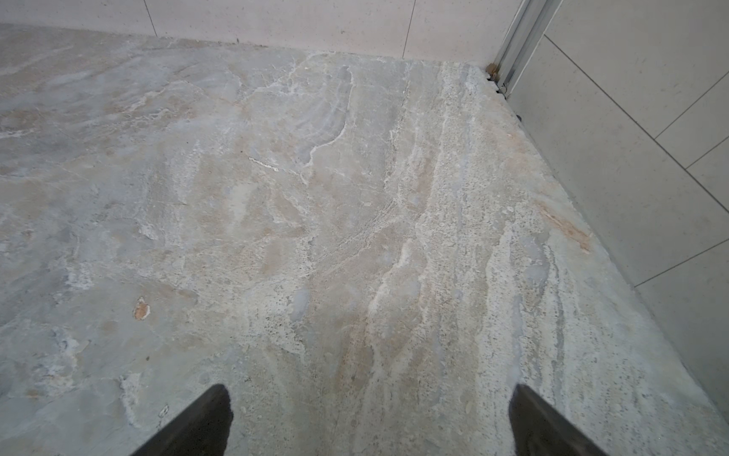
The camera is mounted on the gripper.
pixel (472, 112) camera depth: 33 centimetres.
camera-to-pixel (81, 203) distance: 19 centimetres.
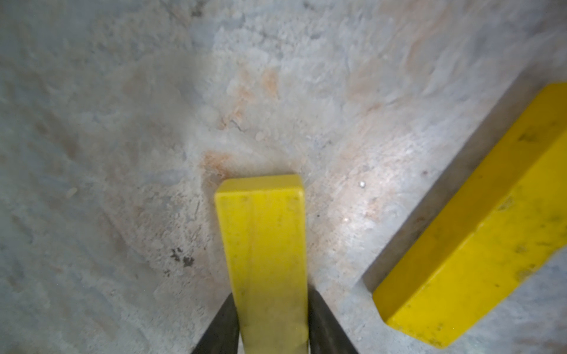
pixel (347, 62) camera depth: 6 centimetres.
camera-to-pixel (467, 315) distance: 7 centimetres.
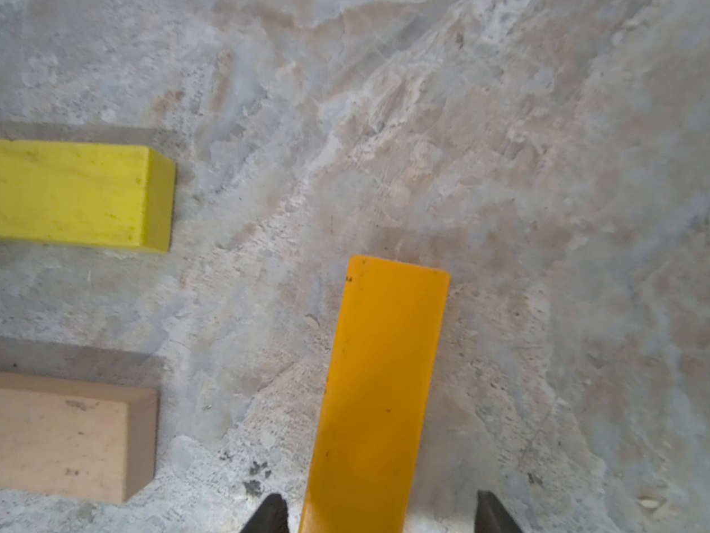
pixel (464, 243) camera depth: 12 centimetres.
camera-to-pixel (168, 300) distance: 13 centimetres.
